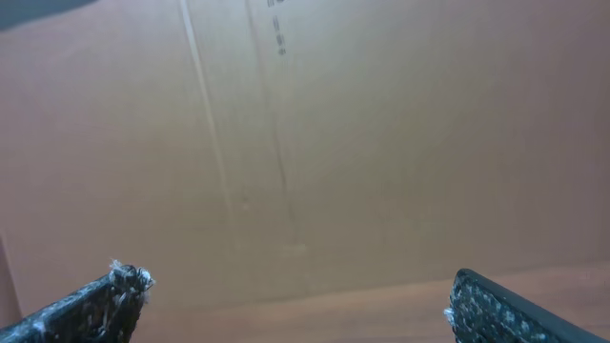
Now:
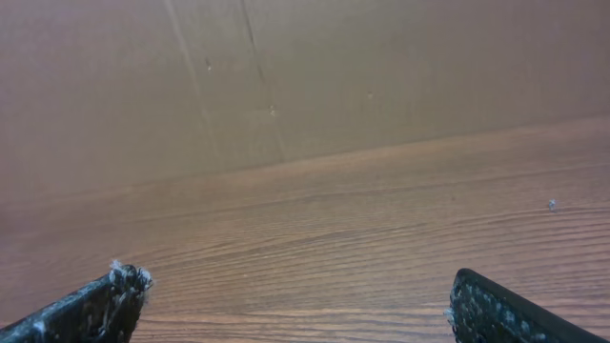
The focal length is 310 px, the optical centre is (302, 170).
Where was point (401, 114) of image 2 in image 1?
[424, 252]
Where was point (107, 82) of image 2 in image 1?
[155, 212]
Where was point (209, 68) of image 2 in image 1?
[246, 204]
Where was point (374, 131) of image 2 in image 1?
[398, 267]
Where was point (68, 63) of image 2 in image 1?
[126, 195]
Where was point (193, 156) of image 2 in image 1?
[222, 284]
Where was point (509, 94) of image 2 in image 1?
[527, 237]
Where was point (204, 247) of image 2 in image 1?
out of view
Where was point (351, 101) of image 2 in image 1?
[374, 238]
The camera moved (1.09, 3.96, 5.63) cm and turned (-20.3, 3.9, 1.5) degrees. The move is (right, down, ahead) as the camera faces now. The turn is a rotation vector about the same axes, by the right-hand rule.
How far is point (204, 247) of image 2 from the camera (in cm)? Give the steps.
Same point in image 1: out of view, so can't triangulate
Estimated depth ≈ 45.1 cm
